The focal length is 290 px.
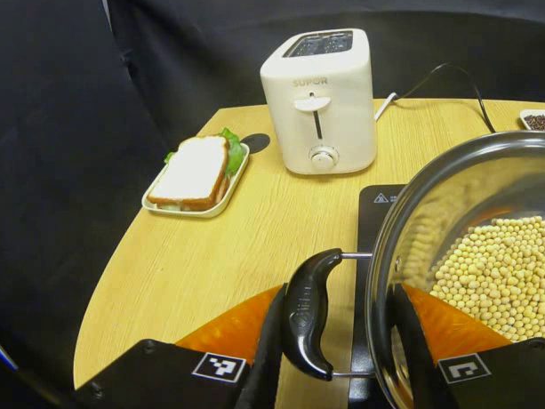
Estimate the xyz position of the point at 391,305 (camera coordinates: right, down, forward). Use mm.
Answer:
(54, 57, 121)

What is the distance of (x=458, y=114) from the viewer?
1.298 ft

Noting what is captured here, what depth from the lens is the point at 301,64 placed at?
0.836 ft

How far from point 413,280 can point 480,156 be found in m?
0.11

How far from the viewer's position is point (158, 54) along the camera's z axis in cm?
55.2

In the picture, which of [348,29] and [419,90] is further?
[419,90]

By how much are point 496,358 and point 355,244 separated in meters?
0.22

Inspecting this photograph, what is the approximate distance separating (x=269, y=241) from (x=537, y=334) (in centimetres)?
27.1

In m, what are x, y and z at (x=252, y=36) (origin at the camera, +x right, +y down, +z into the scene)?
(-0.066, -0.382, 0.491)

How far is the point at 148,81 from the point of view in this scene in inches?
24.15

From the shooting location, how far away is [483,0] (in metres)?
0.30

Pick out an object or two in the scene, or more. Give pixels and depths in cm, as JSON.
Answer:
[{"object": "pot", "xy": [540, 186], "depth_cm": 15.5}, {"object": "white toaster", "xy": [318, 100], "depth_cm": 26.6}, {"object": "black side handle", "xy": [307, 314], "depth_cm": 12.6}]

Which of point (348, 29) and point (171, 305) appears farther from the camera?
point (348, 29)

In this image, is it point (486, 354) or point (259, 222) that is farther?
point (259, 222)

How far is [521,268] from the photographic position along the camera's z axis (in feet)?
0.50

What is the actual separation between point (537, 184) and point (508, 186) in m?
0.03

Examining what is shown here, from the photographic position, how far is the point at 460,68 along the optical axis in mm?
430

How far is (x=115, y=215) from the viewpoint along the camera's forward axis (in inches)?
25.62
